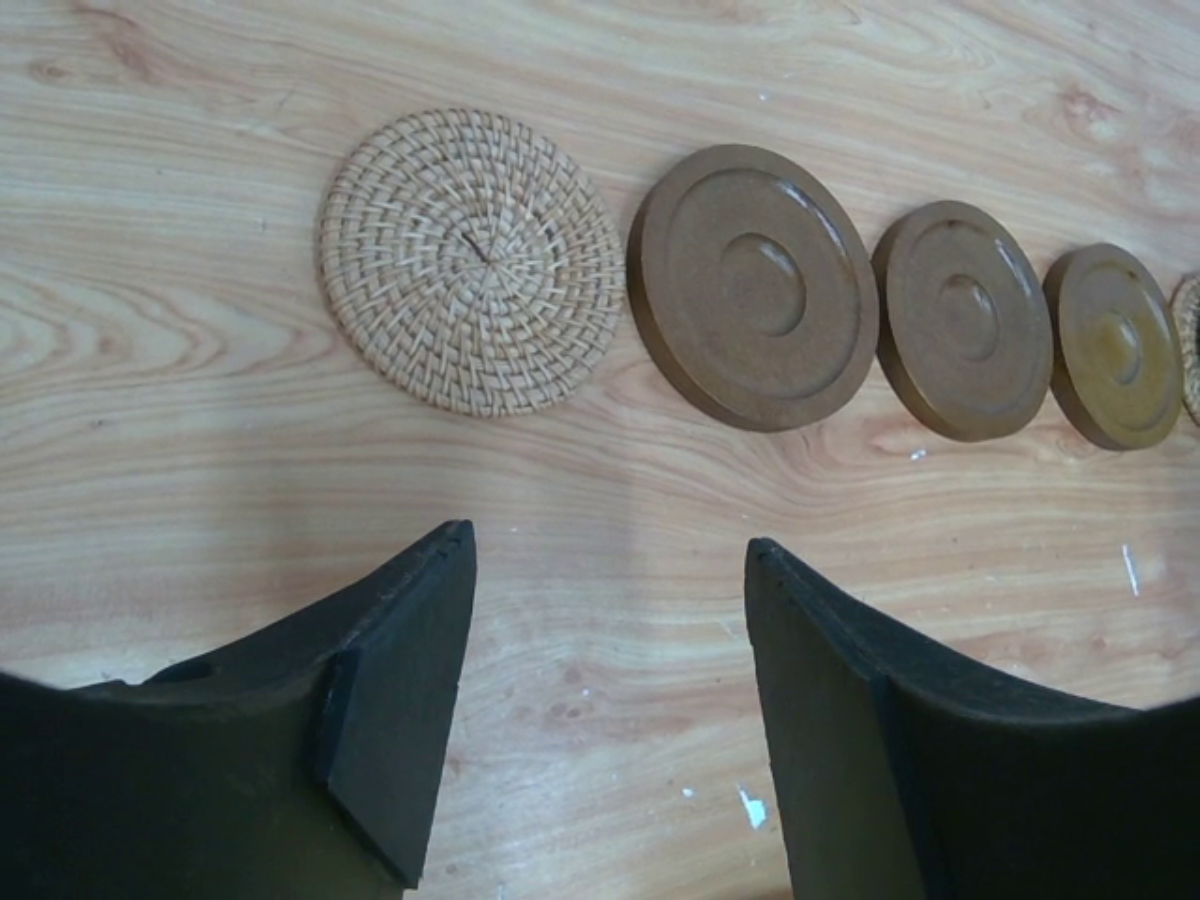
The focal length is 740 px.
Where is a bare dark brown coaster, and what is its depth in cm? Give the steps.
Location: (1118, 364)
Opposite edges: (1107, 243), (1123, 449)
Size in the image = sqrt((1123 - 1107)^2 + (449 - 243)^2) = 207 px
Physical size: about 11.0 cm
Depth = focal length * physical size / size in the image = 740 * 11.0 / 207 = 39.3 cm
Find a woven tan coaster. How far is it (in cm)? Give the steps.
Location: (473, 261)
Opposite edges: (338, 177), (607, 348)
Size in the image = sqrt((607 - 338)^2 + (348 - 177)^2) = 319 px
Physical size: about 9.6 cm
Depth = focal length * physical size / size in the image = 740 * 9.6 / 319 = 22.3 cm
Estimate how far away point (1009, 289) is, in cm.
34.0
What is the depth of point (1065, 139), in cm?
39.6
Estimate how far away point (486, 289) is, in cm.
22.9
